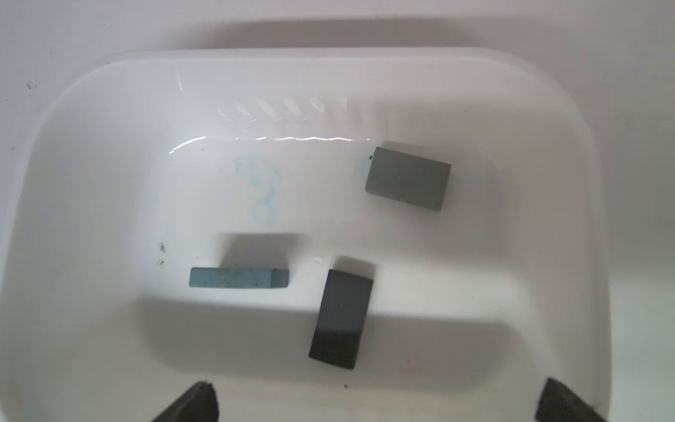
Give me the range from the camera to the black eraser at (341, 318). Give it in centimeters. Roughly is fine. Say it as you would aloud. Eighteen centimetres.
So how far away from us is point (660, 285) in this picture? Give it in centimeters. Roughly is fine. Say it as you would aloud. Sixteen centimetres.
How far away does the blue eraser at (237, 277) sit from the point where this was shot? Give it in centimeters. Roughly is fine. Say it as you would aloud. Eighteen centimetres.
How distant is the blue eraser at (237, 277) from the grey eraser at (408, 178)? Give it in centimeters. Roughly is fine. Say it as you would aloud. Ten centimetres.
